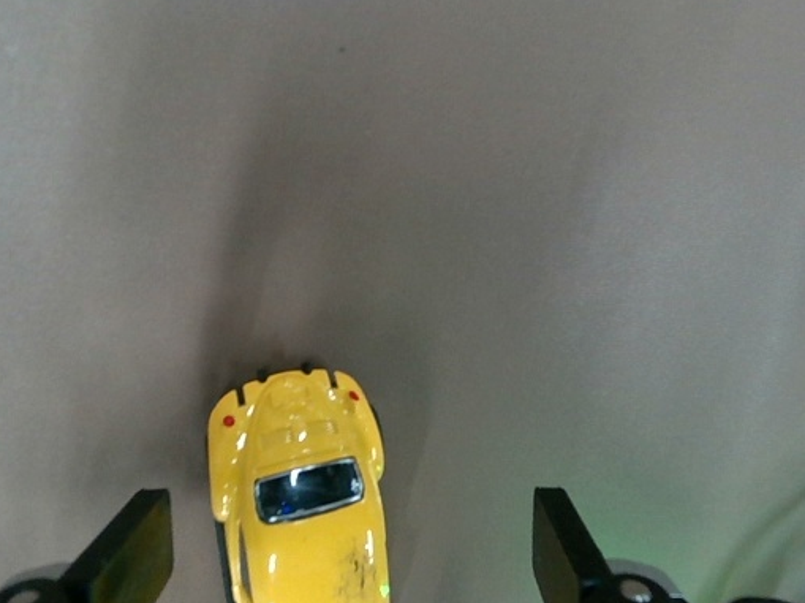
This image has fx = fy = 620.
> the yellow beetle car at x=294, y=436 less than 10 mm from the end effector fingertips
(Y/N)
N
